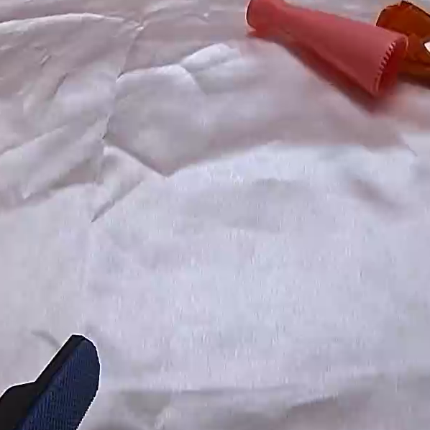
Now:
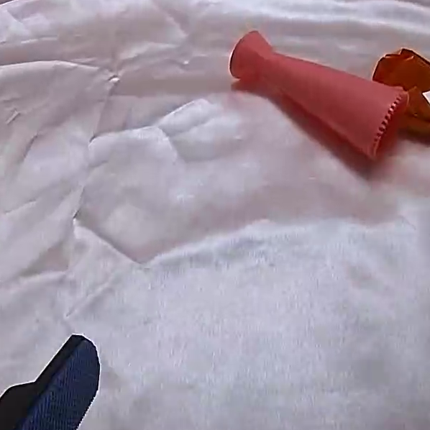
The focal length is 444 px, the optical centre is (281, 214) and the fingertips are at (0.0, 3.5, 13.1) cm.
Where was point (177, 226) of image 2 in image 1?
[198, 146]
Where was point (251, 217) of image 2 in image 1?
[265, 139]
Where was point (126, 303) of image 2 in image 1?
[149, 212]
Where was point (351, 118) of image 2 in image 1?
[356, 58]
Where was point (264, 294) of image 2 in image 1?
[277, 204]
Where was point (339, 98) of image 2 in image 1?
[345, 41]
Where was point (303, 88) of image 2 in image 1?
[313, 34]
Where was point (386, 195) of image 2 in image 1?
[388, 126]
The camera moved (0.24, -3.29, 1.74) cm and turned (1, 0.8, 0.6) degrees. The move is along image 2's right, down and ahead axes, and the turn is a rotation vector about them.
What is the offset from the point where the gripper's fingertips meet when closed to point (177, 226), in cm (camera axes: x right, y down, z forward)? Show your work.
Same point in image 1: (198, 146)
Lens distortion: small
Without the rotation = (198, 146) rotated by (-1, -0.8, -0.6) degrees = (191, 155)
Disparity in y = 155 - 226 = -71 px
Pixels from centre = 155 - 214 = -59 px
Depth = (focal length × move down - pixels from centre × move ahead) / disparity = (444 × (-3.29) - (-59) × 1.74) / (-71) = (-1460.76 - (-102.66)) / (-71) = -1358.1 / (-71) = 19.1 cm
Right of the camera = (x - centre x) × depth / focal length = (177 - 281) × 19.1 / 444 = -4.5 cm
Down from the camera = (y - centre y) × depth / focal length = (226 - 214) × 19.1 / 444 = 0.5 cm
Offset = (right, down, depth) - fingertips = (-4.5, 0.5, 19.1) - (0.0, 3.5, 13.1) = (-4.5, -3.0, 6.0) cm
If I closed now, would that point be between the fingertips? no
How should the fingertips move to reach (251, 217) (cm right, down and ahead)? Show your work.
Same point in image 1: (265, 139)
Lens distortion: small
Without the rotation = (265, 139) rotated by (-1, -0.8, -0.6) degrees = (258, 147)
Disparity in y = 147 - 217 = -70 px
Pixels from centre = 147 - 214 = -67 px
Depth = (focal length × move down - pixels from centre × move ahead) / disparity = (444 × (-3.29) - (-67) × 1.74) / (-70) = (-1460.76 - (-116.58)) / (-70) = -1344.18 / (-70) = 19.2 cm
Right of the camera = (x - centre x) × depth / focal length = (251 - 281) × 19.2 / 444 = -1.3 cm
Down from the camera = (y - centre y) × depth / focal length = (217 - 214) × 19.2 / 444 = 0.1 cm
Offset = (right, down, depth) - fingertips = (-1.3, 0.1, 19.2) - (0.0, 3.5, 13.1) = (-1.3, -3.4, 6.1) cm
If I closed now, would that point be between the fingertips? no
